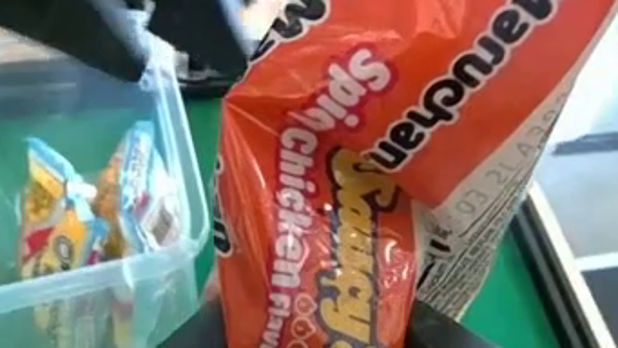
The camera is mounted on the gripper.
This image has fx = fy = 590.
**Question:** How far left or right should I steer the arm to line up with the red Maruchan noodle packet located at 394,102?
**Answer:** 0.6 centimeters right to line up with the red Maruchan noodle packet located at 394,102.

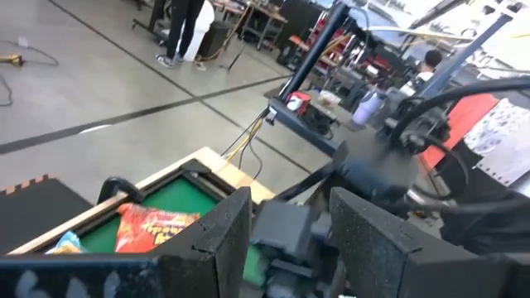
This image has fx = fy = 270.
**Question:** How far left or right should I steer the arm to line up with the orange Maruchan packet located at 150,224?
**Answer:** 21.7 centimeters left to line up with the orange Maruchan packet located at 150,224.

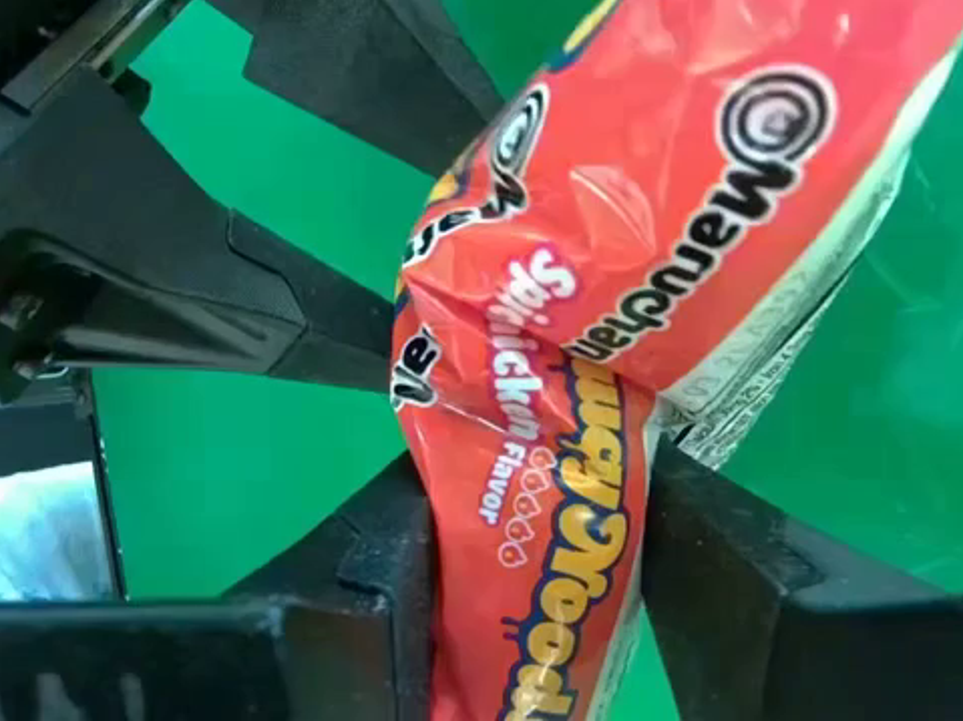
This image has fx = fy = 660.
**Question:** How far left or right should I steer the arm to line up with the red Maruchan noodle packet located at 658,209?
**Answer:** 0.7 centimeters right to line up with the red Maruchan noodle packet located at 658,209.

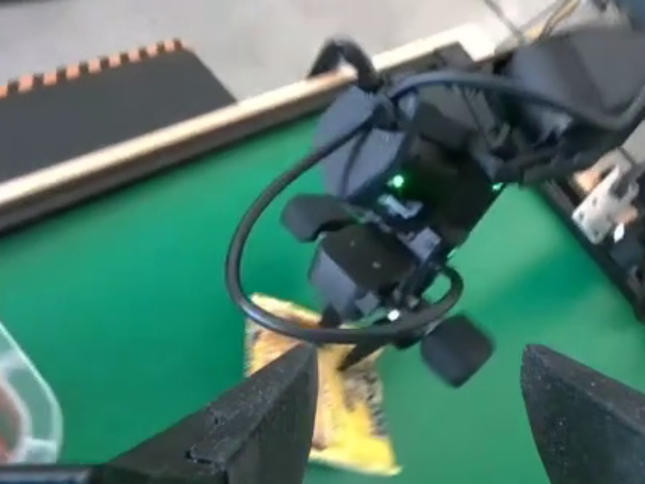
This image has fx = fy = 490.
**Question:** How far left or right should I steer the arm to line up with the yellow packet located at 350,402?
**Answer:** 3.1 centimeters left to line up with the yellow packet located at 350,402.

